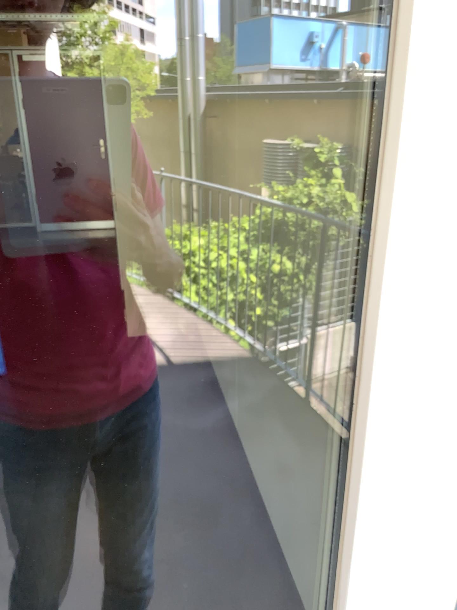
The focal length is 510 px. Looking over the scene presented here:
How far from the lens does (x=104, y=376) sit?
103cm

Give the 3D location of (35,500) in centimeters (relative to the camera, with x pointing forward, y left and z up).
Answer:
(108, 40, -43)

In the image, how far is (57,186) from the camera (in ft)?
2.39

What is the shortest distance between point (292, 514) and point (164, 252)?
1.02 metres

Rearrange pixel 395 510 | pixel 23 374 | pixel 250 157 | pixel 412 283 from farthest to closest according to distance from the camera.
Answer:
pixel 250 157 > pixel 23 374 > pixel 395 510 > pixel 412 283

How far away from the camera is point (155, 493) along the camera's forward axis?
2.06 meters

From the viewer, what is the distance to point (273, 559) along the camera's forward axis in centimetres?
182

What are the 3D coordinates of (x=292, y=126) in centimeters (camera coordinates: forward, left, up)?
(140, -18, 47)

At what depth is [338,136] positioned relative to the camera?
1.08m

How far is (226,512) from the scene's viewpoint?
2.05 m

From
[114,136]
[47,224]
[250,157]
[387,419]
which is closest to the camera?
[387,419]

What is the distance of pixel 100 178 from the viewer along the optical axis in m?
0.74

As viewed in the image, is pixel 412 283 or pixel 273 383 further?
pixel 273 383

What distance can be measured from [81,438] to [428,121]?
0.94 meters

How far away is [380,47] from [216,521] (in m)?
1.97

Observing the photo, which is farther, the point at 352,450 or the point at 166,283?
the point at 166,283

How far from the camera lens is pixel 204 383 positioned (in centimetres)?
297

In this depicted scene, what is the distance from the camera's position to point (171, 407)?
2781 millimetres

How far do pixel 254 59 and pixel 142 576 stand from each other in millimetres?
1601

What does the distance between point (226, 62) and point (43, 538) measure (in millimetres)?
1754

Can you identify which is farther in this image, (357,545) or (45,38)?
(45,38)

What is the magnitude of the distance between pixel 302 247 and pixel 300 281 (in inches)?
3.9

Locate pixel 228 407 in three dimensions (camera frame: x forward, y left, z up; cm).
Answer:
(240, 0, -51)
